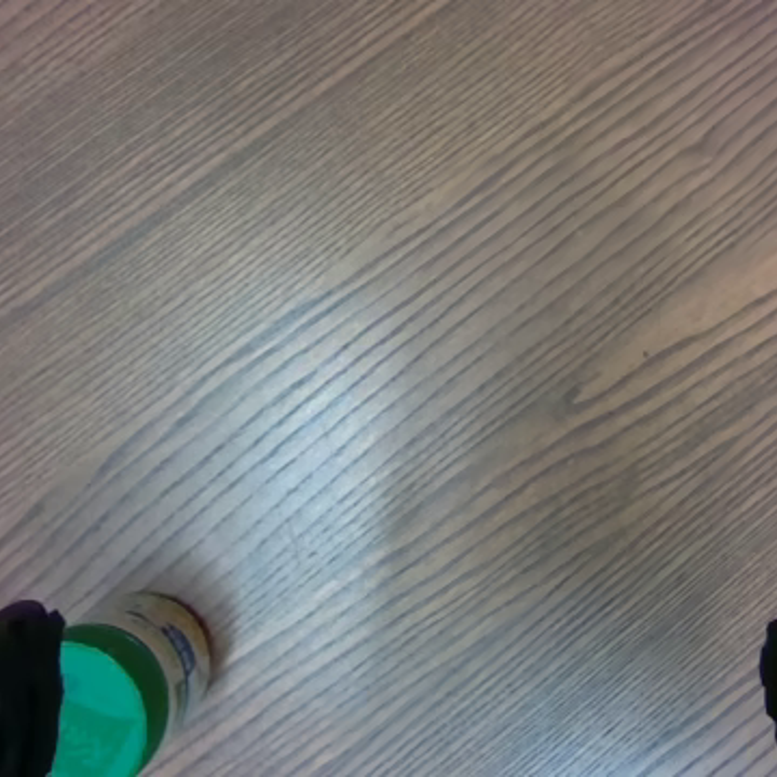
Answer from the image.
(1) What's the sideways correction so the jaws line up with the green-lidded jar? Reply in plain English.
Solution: The lateral offset of the green-lidded jar from the gripper fingertips is 11.6 cm left.
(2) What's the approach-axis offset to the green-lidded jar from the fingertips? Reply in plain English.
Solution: Counting only the direction the gripper points, the green-lidded jar is ahead of the jaw tips by 13.3 cm.
